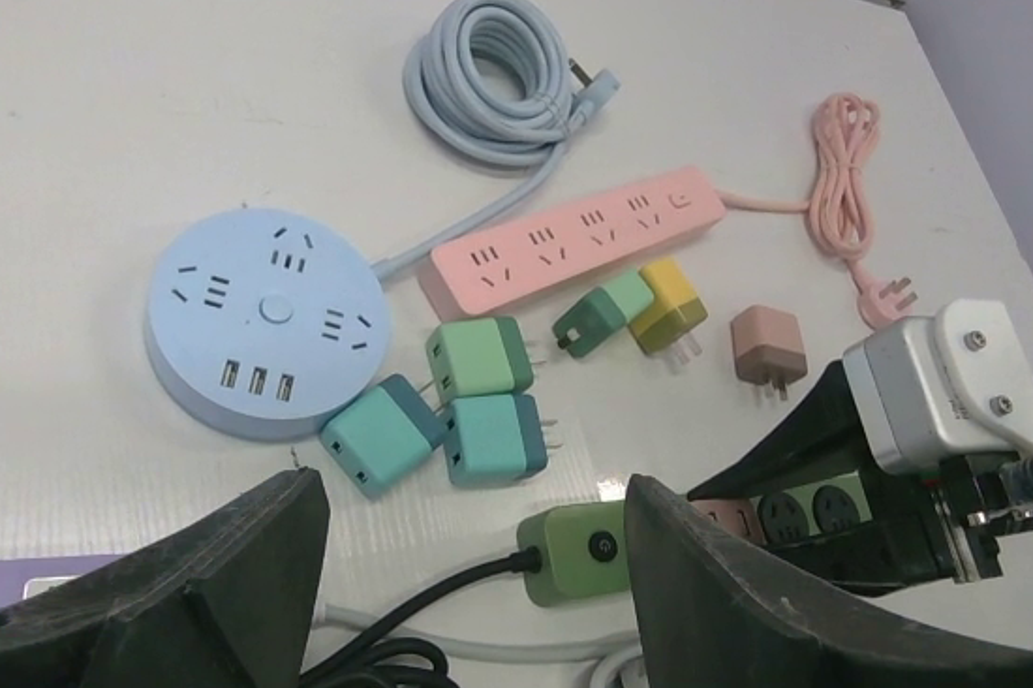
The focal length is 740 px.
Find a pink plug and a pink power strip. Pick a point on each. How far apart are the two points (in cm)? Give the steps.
Pink plug: pixel (885, 301), depth ≈ 55.9 cm
Pink power strip: pixel (479, 273), depth ≈ 39.3 cm
Difference in the image plane ≈ 30.8 cm
Depth difference = 55.9 - 39.3 = 16.6 cm
Distance = sqrt(difference in the image plane^2 + depth difference^2) = sqrt(30.8^2 + 16.6^2) = 35.0 cm
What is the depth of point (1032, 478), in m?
0.215
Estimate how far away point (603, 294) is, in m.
0.406
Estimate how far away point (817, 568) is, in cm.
29.0
